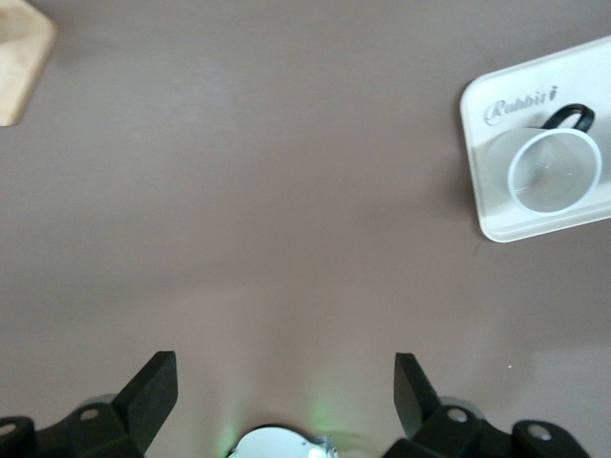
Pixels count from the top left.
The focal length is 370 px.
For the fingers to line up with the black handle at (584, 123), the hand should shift 30.3 cm to the right.
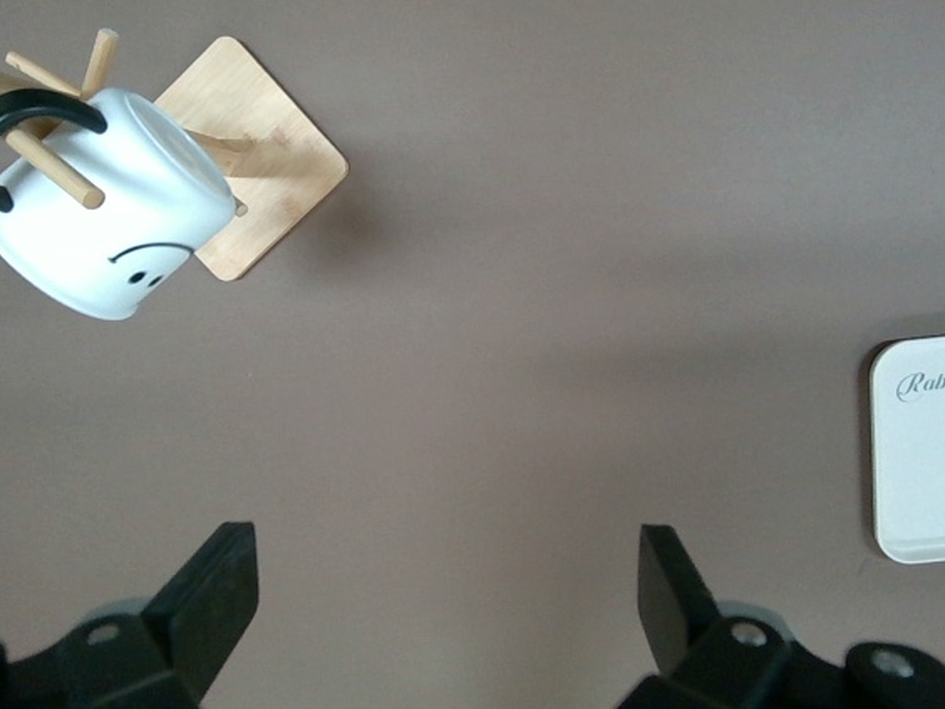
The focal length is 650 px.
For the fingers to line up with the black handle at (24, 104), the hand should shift 18.6 cm to the left.
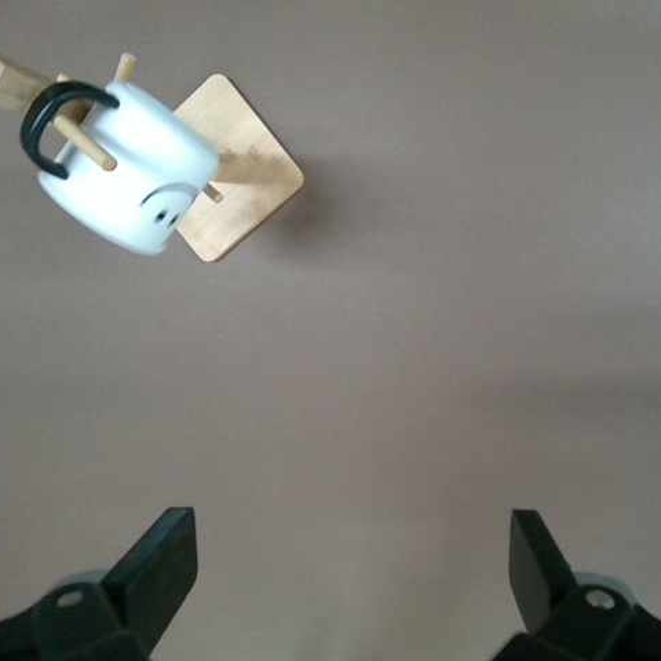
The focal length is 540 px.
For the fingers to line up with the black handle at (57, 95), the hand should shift 18.7 cm to the left.
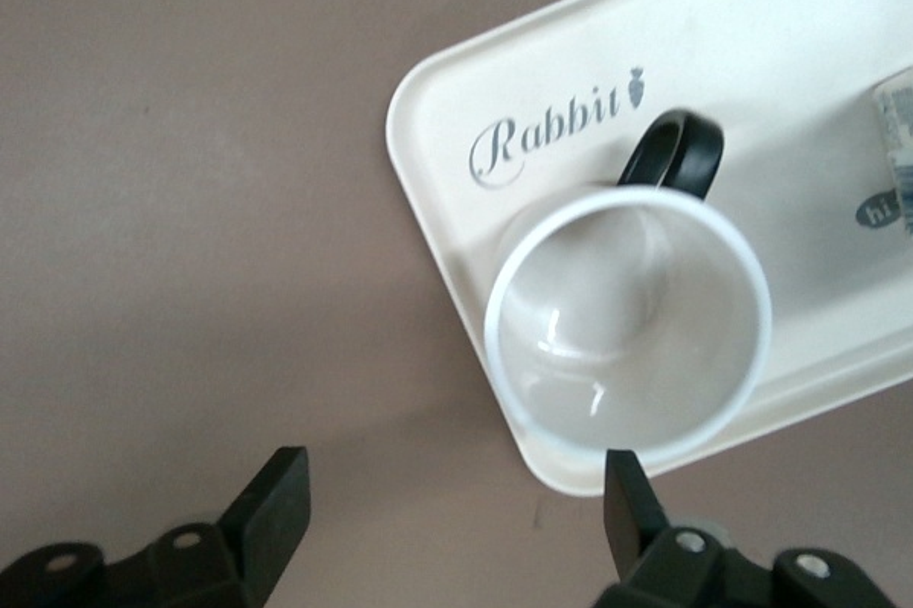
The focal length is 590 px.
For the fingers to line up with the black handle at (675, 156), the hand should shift 7.2 cm to the right.
